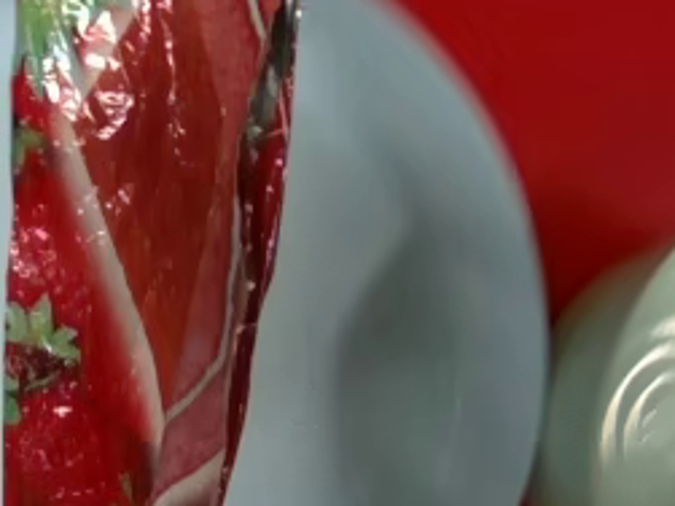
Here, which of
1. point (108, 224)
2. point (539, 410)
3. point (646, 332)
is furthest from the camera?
point (646, 332)

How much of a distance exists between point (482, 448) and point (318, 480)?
0.04m

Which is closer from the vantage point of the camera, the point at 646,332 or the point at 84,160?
the point at 84,160

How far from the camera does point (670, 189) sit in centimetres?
23.7

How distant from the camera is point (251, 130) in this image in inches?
3.45

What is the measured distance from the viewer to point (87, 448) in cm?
8.8

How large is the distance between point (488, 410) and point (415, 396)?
0.62 inches

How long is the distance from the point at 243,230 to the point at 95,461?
0.03 meters

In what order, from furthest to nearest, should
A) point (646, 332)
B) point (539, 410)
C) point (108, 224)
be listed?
point (646, 332)
point (539, 410)
point (108, 224)

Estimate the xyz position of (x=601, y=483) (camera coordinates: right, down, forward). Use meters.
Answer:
(0.050, 0.045, 0.177)

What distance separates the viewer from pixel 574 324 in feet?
0.67

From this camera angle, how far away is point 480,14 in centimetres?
22.2

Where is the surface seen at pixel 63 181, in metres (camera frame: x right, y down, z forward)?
(-0.029, -0.008, 0.090)

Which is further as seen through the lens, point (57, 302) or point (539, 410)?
point (539, 410)

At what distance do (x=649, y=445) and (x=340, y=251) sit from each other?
0.09 metres

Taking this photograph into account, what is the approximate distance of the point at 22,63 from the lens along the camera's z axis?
92 mm

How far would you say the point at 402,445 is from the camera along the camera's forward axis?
7.85 inches

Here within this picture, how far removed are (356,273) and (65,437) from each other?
12.0cm

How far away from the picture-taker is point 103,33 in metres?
0.09

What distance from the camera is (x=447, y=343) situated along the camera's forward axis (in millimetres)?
201

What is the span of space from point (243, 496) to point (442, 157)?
8.7 centimetres

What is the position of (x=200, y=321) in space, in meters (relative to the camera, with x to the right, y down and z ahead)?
(-0.014, 0.007, 0.087)

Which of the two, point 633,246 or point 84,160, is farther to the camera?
point 633,246
